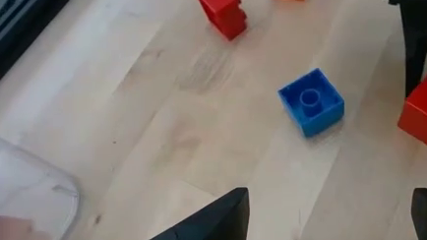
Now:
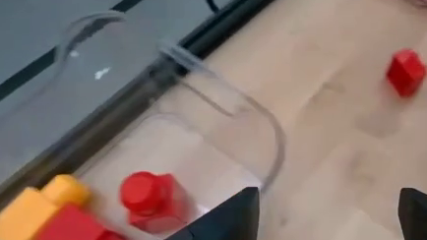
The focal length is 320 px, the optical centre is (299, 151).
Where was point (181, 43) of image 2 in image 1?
out of view
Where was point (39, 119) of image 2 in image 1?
out of view
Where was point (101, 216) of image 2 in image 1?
out of view
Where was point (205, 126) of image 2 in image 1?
[13, 135]
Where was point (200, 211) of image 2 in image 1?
[4, 232]
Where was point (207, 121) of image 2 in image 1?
[16, 129]
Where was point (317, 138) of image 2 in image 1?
[134, 113]
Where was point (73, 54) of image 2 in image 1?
out of view
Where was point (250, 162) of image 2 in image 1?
[61, 161]
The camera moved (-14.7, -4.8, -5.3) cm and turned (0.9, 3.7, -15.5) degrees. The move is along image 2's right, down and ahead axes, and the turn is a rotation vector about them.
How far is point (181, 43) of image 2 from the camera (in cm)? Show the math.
In image 1: out of view, so can't triangulate
Depth ≈ 30.3 cm
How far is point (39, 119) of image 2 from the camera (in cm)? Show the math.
In image 1: out of view, so can't triangulate
Depth ≈ 27.1 cm
